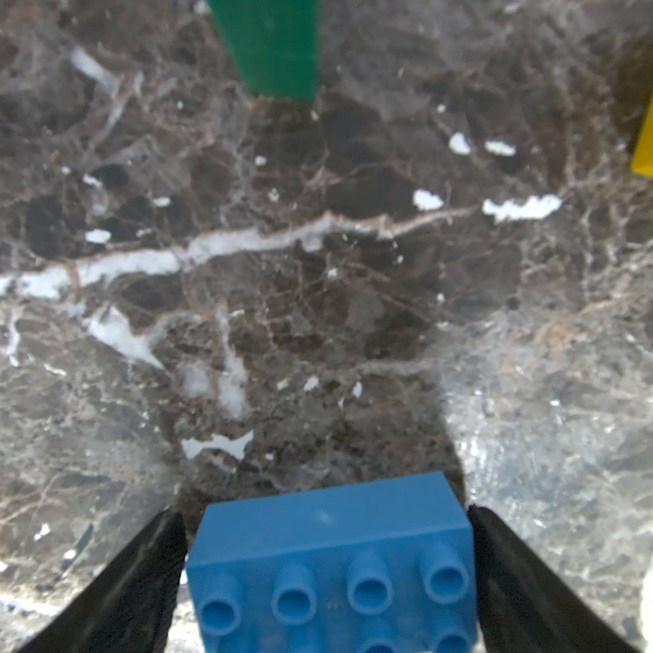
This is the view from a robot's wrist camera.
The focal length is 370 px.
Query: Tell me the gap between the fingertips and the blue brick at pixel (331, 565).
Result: 1.7cm.
